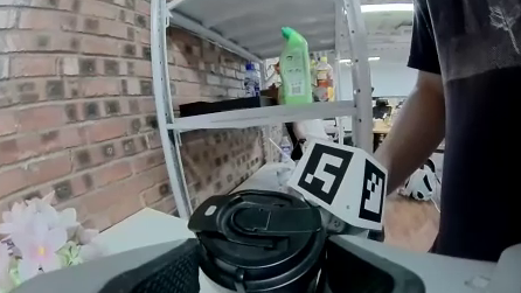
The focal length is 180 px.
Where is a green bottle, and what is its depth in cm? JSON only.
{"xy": [293, 68], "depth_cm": 45.2}
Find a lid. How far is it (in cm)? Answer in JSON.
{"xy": [259, 223], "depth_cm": 10.9}
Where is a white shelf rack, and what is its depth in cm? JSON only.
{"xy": [259, 33], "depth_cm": 79.1}
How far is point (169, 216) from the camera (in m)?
0.461
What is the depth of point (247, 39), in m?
0.861
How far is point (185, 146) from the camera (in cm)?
67.9
